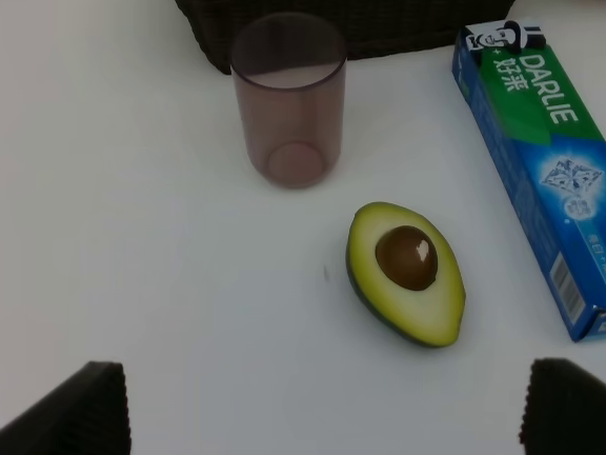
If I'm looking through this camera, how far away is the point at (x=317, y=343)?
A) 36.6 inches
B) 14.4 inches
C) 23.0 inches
B) 14.4 inches
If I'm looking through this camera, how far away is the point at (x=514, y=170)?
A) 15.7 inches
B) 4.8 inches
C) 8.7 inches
A) 15.7 inches
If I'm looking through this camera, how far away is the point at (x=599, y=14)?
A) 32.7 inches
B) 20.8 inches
B) 20.8 inches
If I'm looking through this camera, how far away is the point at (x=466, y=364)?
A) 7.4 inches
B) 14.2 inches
B) 14.2 inches
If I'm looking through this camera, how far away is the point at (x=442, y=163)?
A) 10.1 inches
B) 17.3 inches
B) 17.3 inches
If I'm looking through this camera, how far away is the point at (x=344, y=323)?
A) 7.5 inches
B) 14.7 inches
B) 14.7 inches
